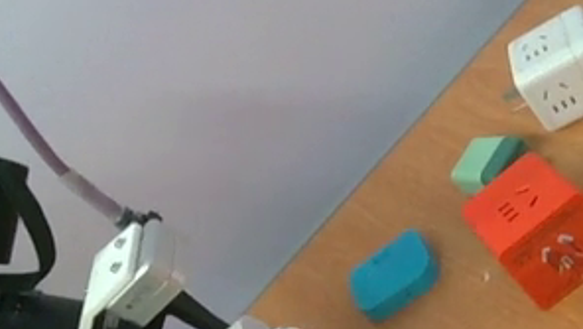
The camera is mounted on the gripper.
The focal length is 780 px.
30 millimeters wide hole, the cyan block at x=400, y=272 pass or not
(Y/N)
N.
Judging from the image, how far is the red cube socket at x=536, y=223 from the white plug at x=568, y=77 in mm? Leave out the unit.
146
